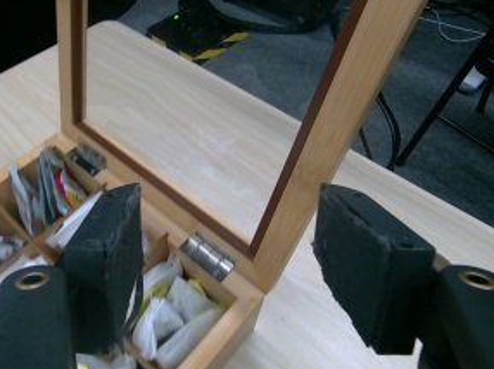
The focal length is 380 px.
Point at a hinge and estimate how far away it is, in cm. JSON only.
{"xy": [201, 250], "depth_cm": 26.4}
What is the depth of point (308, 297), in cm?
31.7
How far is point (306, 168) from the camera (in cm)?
19.0
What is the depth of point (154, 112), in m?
0.290
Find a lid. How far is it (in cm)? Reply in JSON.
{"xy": [190, 161], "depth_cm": 27.3}
